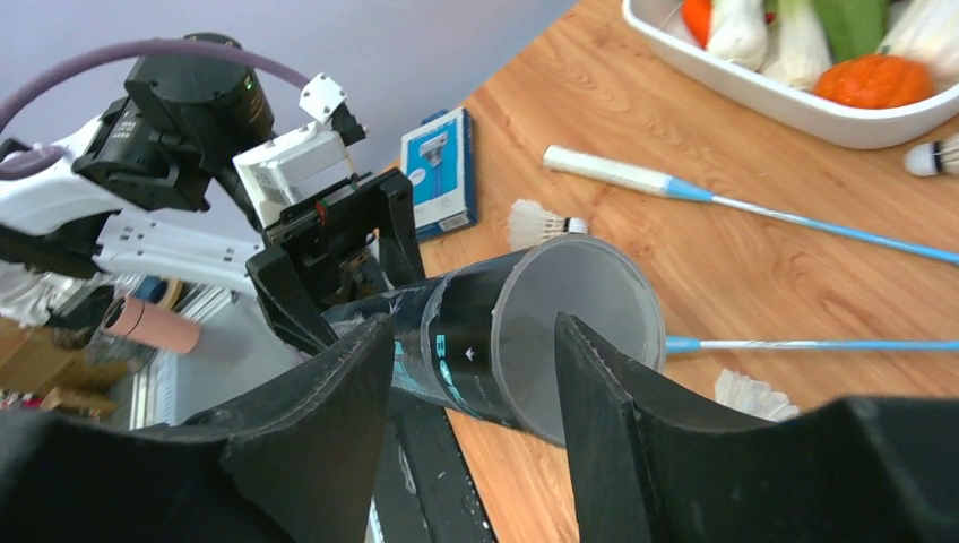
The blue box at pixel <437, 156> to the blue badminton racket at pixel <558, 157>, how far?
7.6 inches
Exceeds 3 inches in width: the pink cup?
No
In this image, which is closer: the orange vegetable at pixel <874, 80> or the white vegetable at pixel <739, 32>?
The orange vegetable
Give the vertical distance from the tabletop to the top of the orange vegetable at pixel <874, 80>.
3.1 inches
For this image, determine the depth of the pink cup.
31.7 inches
